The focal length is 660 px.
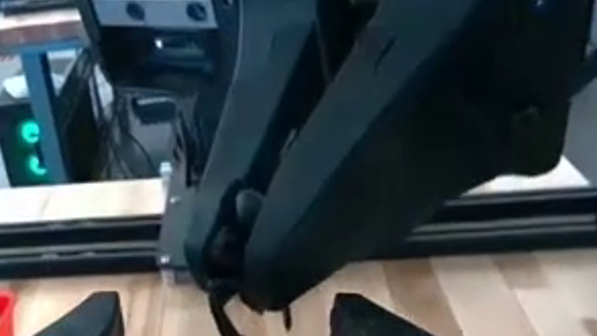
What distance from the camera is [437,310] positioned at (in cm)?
54.8

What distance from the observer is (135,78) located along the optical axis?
20.3 cm

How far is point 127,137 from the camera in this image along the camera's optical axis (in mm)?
2416

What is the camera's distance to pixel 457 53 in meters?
0.118

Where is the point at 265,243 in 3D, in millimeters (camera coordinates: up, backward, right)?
(-11, -97, -5)

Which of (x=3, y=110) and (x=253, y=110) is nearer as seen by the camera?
(x=253, y=110)

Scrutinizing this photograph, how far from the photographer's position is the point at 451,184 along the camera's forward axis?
13.5cm

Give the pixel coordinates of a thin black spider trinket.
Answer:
[229,322]

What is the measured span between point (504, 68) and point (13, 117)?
6.867 ft

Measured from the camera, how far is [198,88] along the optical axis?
0.198 meters

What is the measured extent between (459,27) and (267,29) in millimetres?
34

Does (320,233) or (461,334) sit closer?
(320,233)

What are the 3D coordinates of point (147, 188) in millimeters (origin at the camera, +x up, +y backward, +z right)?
(-23, -741, -173)

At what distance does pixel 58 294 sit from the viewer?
0.567 meters

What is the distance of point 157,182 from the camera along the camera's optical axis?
2.482ft

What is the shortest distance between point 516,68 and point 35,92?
1631 mm

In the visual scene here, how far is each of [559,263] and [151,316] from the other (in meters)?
0.349
